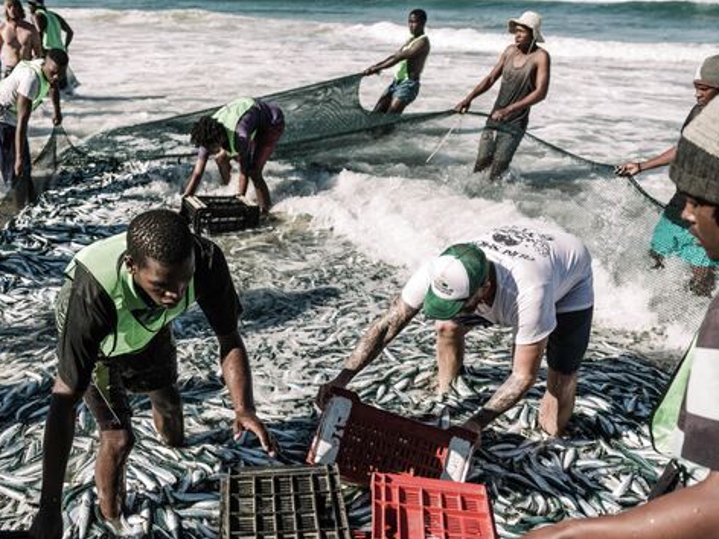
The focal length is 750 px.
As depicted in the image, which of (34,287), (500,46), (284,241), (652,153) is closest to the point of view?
(34,287)

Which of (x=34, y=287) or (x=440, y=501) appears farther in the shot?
(x=34, y=287)

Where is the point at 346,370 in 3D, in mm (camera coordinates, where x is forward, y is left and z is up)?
(4235, 77, -569)

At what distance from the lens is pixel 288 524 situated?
2.74 m

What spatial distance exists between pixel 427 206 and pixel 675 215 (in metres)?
3.55

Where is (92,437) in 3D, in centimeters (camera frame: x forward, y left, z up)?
(469, 172, -109)

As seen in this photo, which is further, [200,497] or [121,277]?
[200,497]

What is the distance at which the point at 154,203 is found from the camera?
938 cm

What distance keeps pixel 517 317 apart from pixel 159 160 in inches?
297

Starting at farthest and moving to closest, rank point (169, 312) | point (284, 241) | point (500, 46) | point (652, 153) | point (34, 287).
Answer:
point (500, 46), point (652, 153), point (284, 241), point (34, 287), point (169, 312)

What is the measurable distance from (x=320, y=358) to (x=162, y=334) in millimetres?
2166

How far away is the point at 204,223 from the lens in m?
8.49

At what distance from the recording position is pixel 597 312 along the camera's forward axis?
23.3ft

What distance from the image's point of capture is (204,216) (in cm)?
844

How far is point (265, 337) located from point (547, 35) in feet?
95.5

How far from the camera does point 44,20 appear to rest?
12.3 metres

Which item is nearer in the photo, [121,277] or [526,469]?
[121,277]

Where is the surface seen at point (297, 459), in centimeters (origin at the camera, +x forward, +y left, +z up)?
(466, 39, -118)

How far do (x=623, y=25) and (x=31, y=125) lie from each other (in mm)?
32268

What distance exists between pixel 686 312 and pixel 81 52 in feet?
72.2

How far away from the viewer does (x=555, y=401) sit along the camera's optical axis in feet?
16.4

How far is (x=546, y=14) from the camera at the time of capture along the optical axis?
43.7m

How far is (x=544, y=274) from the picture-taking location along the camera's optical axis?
4197 mm
